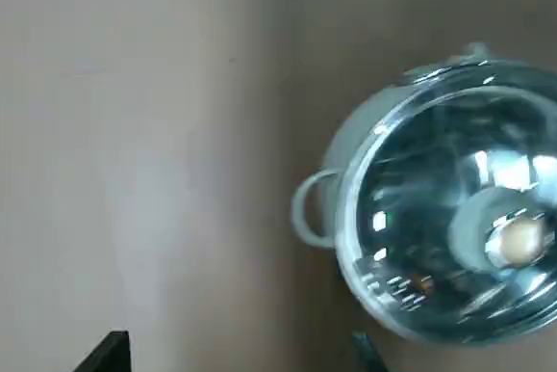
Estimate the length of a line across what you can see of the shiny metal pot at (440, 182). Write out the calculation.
Real size ~ 23.5 cm
Edge pixels: (429, 66), (429, 340)
Size in pixels = 340 - 66 = 274 px
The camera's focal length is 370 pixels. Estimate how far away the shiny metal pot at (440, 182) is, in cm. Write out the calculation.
Distance = focal length * real size / size in pixels = 370 * 23.5 / 274 = 31.7 cm
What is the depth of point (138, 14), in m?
0.40
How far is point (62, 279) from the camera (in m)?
0.48
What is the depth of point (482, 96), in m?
0.31
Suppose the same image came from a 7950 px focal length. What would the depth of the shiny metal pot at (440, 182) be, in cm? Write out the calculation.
Distance = focal length * real size / size in pixels = 7950 * 23.5 / 274 = 681.8 cm
